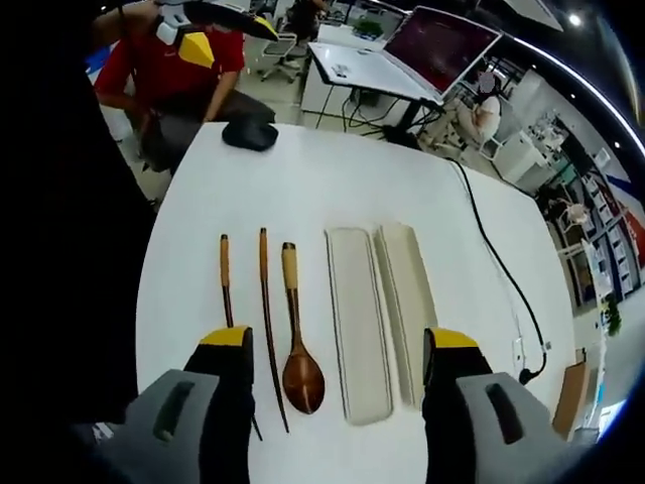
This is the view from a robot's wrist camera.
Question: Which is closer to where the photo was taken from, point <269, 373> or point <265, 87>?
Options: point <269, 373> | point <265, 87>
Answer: point <269, 373>

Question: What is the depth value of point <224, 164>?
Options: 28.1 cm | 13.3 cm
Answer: 28.1 cm

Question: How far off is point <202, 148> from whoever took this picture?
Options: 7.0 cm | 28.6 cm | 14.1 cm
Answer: 28.6 cm

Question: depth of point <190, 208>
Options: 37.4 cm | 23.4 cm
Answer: 23.4 cm

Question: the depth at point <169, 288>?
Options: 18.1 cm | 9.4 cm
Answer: 18.1 cm

